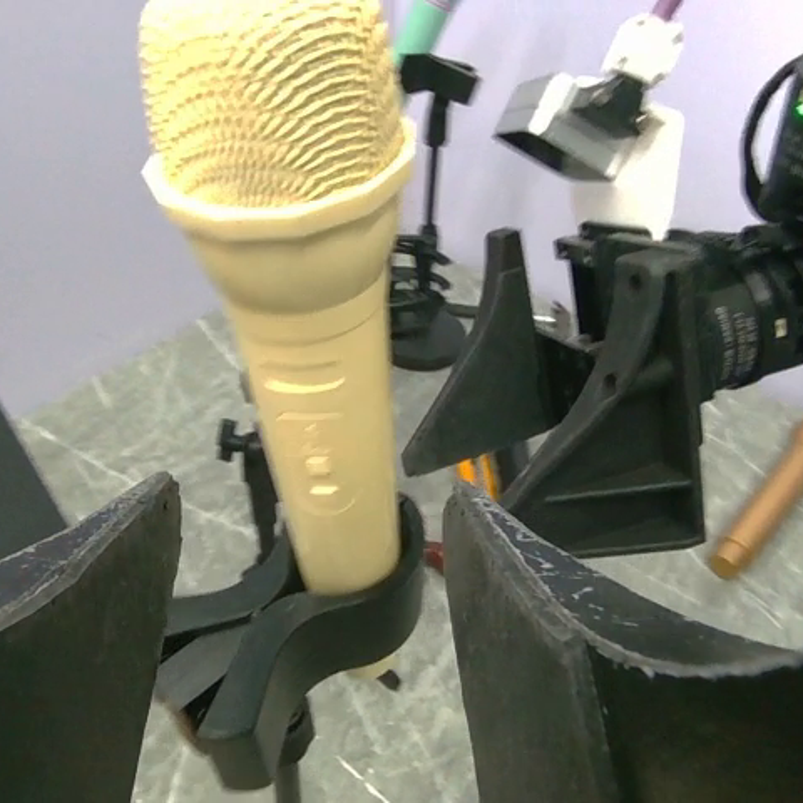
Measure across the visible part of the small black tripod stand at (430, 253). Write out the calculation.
Actual size: about 32.0 cm
Opposite edges: (425, 371), (439, 58)
Size in pixels = sqrt((439 - 425)^2 + (371 - 58)^2) = 313 px
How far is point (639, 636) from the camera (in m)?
0.071
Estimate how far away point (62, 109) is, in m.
0.659
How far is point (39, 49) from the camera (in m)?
0.620
